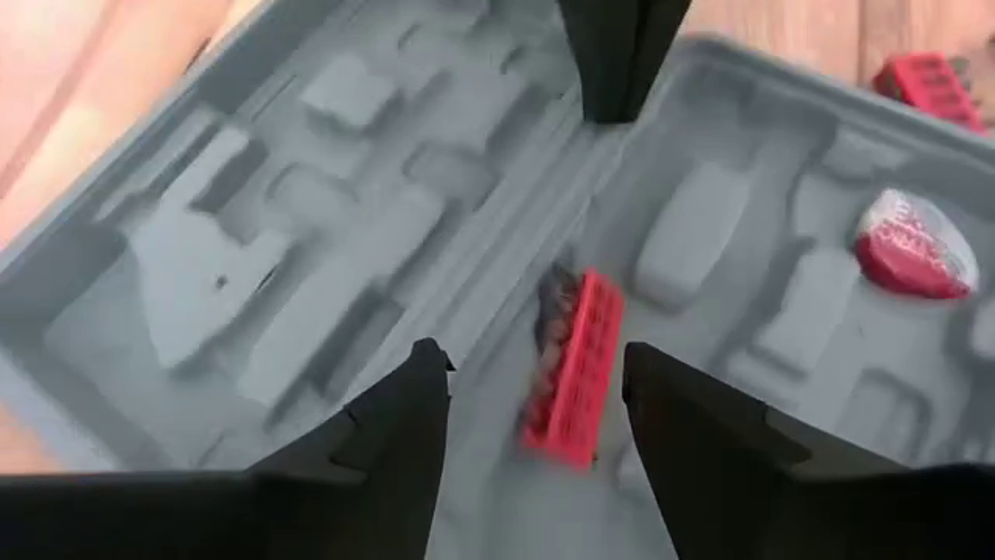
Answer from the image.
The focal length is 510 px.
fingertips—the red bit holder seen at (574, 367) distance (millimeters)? 27 mm
